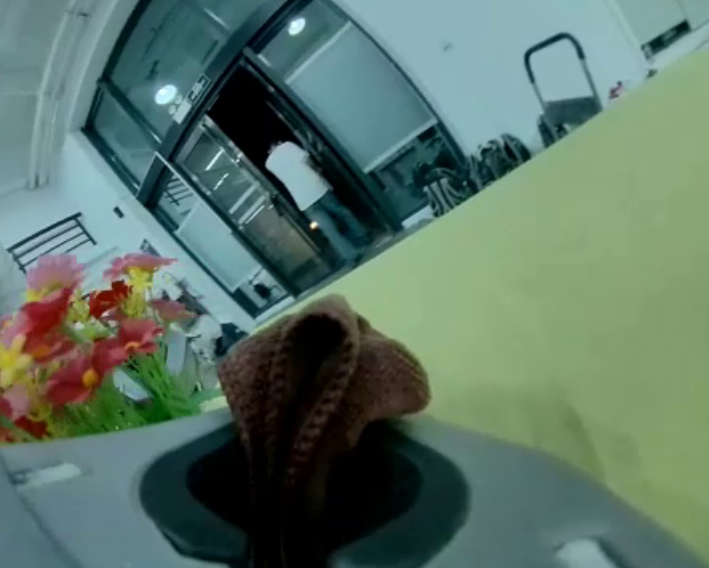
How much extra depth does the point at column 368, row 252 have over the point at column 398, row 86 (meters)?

0.82 m behind.

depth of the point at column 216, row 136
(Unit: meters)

Looks like 2.26 m.

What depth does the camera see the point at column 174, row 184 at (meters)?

Estimated at 2.62 m.

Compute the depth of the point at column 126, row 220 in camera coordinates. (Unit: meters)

Close to 2.53 m.

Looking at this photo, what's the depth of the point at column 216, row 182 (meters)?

Roughly 2.61 m from the viewpoint.

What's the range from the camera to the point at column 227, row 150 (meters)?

The depth is 2.36 m.

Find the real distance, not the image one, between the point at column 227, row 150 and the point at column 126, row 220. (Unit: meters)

~1.96 m

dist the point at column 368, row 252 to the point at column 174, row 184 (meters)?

Straight line: 2.81 m.

